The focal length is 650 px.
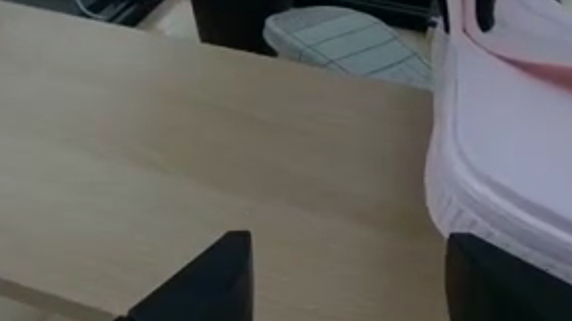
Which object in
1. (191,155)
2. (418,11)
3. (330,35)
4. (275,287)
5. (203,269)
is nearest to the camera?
(203,269)

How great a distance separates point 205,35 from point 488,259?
0.577 m

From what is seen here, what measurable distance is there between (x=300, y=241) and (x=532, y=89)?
0.110 metres

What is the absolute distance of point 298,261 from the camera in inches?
10.26

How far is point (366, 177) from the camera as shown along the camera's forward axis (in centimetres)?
30.3

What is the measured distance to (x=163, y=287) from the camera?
83mm

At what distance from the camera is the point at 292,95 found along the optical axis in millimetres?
353

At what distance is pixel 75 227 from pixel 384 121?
0.532 feet

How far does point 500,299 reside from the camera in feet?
0.271

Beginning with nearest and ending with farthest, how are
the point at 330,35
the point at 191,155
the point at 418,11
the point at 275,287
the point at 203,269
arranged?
the point at 203,269 → the point at 275,287 → the point at 191,155 → the point at 330,35 → the point at 418,11

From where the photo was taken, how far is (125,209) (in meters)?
0.278

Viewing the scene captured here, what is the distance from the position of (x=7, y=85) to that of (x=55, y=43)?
0.159 ft

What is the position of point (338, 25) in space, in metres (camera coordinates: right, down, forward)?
(0.047, -0.121, 0.581)

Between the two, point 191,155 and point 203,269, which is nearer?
point 203,269

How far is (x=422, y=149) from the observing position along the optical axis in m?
0.323

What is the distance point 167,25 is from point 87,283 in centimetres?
50.4

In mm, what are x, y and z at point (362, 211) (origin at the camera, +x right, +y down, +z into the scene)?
(33, 22, 285)

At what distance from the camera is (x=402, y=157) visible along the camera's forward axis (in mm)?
316

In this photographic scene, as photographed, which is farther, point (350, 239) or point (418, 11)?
point (418, 11)

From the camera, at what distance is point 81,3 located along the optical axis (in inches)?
100.79

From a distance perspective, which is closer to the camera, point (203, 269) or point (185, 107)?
point (203, 269)

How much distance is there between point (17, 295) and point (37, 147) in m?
0.083

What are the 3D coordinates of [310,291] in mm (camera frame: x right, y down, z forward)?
(9, 50, 249)
